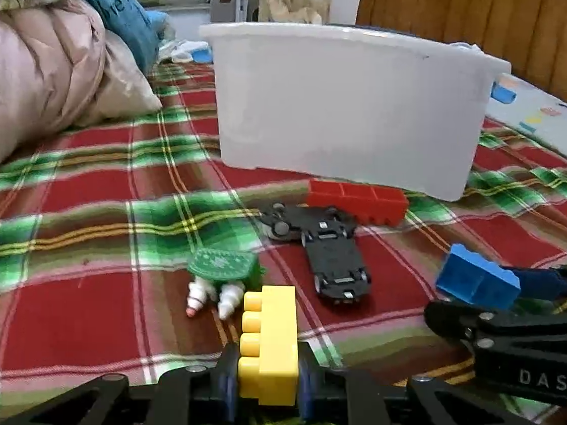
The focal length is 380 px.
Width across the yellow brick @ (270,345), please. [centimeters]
About 2.2 cm
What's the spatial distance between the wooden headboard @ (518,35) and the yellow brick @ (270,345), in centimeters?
About 120.8 cm
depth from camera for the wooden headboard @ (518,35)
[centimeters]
About 76.6 cm
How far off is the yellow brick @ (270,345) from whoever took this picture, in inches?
About 5.4 in
